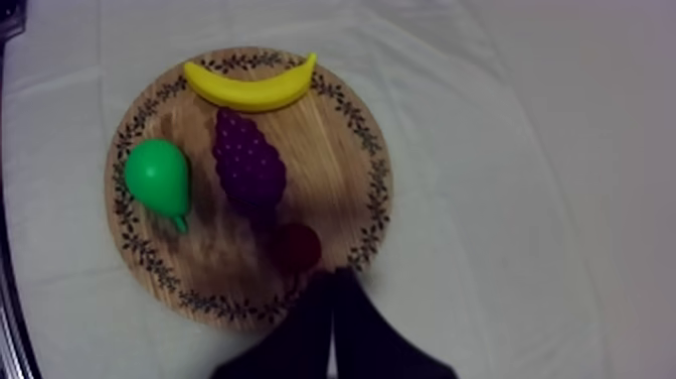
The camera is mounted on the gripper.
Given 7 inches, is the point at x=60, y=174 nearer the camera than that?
no

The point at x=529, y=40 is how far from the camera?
21.1 inches, roughly.

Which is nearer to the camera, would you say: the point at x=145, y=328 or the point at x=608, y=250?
Closer: the point at x=145, y=328

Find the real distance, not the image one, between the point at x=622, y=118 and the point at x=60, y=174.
Roughly 32.6 inches in a straight line.

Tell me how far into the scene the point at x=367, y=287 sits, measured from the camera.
Maybe 15.5 inches.

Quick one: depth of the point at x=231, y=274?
That's 14.2 inches.

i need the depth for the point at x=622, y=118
About 21.9 inches from the camera.

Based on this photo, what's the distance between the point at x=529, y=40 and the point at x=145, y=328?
Best guess: 25.4 inches.

